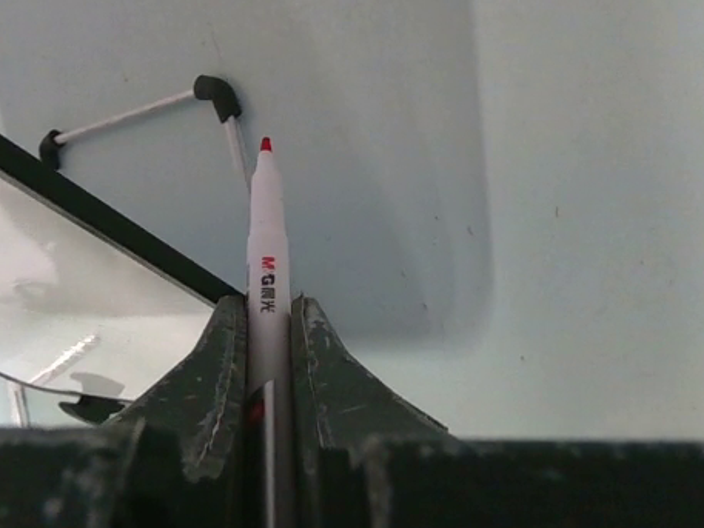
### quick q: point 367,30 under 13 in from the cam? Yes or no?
yes

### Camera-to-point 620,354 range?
about 8.6 in

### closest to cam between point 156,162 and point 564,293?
point 564,293

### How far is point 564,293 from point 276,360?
about 5.6 in

